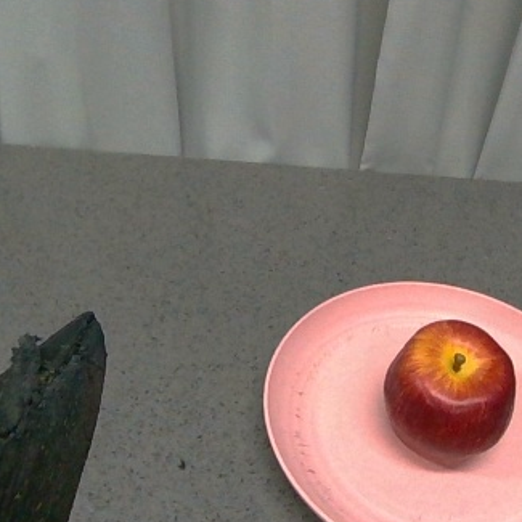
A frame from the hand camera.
Q1. With a single light equally far from each, which of the salmon-pink plate at pixel (x=505, y=516) or the apple at pixel (x=452, y=383) would shade a tinier patch of the surface behind it?
A1. The apple

Q2. Would a sticker reading 'bigger of the pair' be misplaced if it went on the apple at pixel (x=452, y=383) rather than the salmon-pink plate at pixel (x=505, y=516)?
A2. Yes

Q3. Suppose a fan blew on the salmon-pink plate at pixel (x=505, y=516) from the side that faces the centre of the picture. Which way would it get pushed, right or left?
A3. Right

